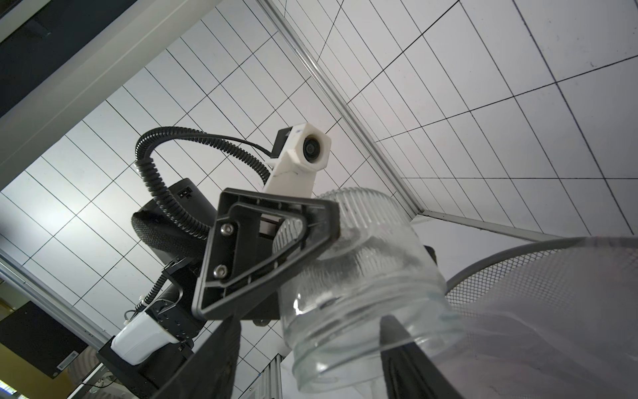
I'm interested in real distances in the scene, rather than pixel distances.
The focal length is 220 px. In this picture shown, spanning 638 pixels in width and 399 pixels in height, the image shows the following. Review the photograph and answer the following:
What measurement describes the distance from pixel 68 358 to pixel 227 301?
997 millimetres

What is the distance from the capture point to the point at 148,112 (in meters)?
0.67

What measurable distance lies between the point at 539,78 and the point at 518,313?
0.30m

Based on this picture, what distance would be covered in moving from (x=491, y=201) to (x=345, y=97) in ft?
1.64

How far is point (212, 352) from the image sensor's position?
71 millimetres

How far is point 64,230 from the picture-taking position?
64.8 cm

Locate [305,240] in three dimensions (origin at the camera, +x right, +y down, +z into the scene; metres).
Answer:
(-0.002, 0.017, 0.097)

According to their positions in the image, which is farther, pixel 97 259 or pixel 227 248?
pixel 97 259

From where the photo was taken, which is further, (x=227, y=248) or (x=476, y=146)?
(x=476, y=146)

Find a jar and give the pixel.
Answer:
(363, 276)

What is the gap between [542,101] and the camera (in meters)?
0.32

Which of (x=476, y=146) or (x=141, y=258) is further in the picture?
(x=141, y=258)

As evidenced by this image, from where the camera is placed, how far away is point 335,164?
0.80m

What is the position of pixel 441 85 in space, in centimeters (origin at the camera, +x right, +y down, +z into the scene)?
(25.6, -20.6, 43.3)

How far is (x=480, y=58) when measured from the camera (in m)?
0.35

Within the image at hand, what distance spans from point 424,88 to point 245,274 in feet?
1.71

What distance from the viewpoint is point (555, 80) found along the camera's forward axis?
0.975ft

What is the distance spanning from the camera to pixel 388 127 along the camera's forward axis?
66.9 centimetres
